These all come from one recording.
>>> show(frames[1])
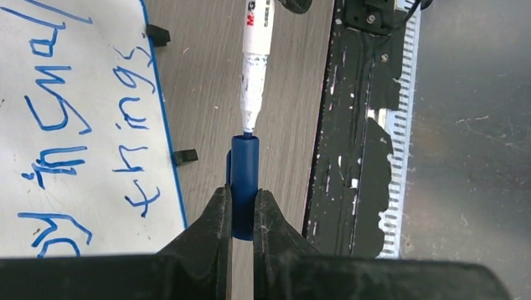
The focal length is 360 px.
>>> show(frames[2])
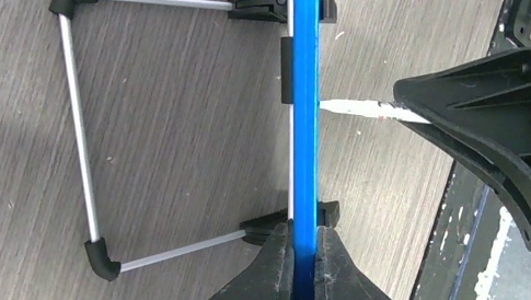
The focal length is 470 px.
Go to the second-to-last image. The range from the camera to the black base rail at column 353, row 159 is 468 mm.
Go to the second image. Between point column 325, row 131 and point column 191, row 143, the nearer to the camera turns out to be point column 191, row 143.
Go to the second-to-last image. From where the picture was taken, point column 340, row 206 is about 454 mm away.
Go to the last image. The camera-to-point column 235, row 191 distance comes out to 321 mm.
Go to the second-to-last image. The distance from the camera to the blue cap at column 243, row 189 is 136 mm.
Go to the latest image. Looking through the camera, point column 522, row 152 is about 235 mm away.
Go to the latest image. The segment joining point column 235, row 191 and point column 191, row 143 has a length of 46 mm.
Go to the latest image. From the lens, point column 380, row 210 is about 399 mm away.
